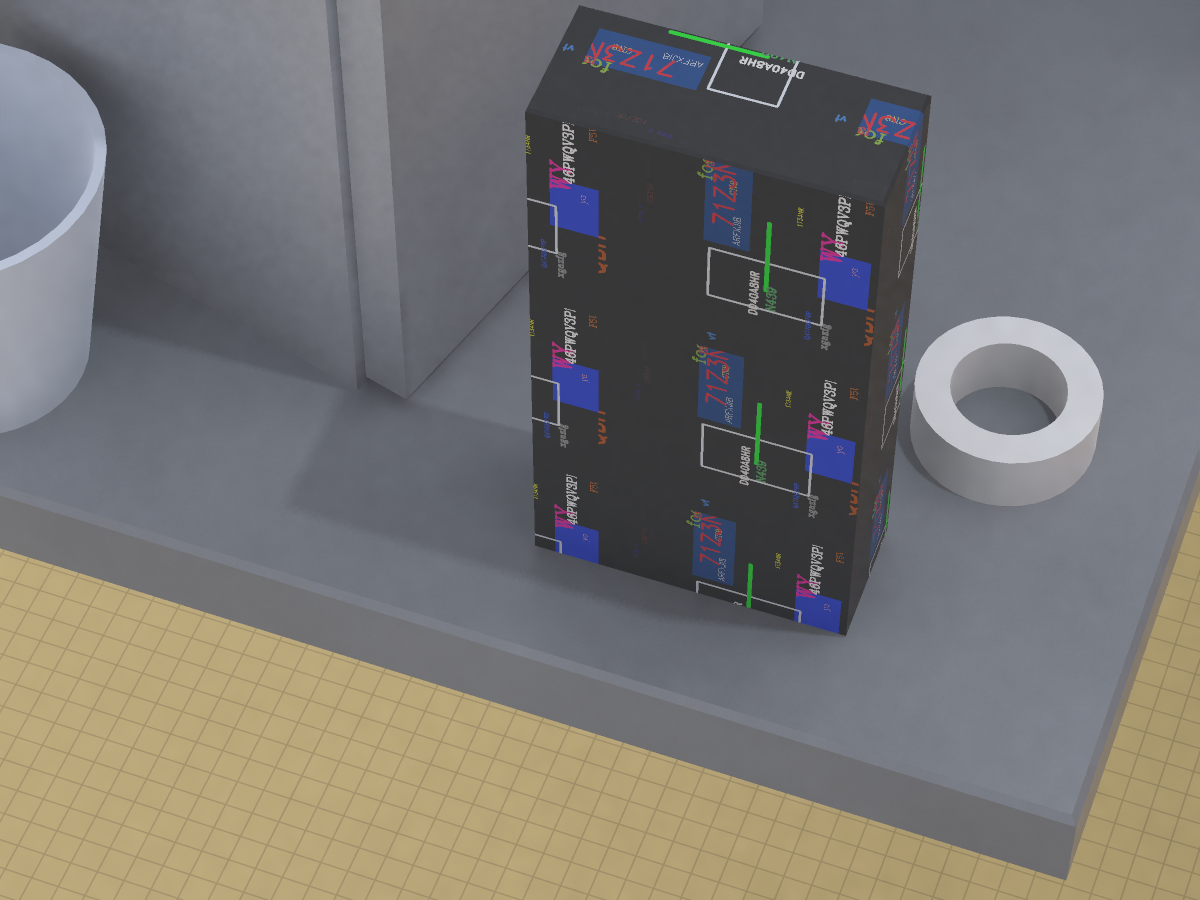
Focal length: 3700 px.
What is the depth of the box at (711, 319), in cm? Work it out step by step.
True span ≈ 9.4 cm
Endpoints: (529, 301), (906, 340)
Span in pixels = √((906 − 529)² + (340 − 301)²) = 379 px
Depth = focal length × true span / span in pixels = 3700 × 9.4 / 379 = 91.8 cm
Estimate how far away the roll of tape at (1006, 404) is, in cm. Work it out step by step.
True span ≈ 5.4 cm
Endpoints: (994, 504), (1018, 318)
Span in pixels = √((1018 − 994)² + (504 − 318)²) = 188 px
Depth = focal length × true span / span in pixels = 3700 × 5.4 / 188 = 106.3 cm
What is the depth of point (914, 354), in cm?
103.7
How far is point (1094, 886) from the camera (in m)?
1.95
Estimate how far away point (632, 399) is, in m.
0.93
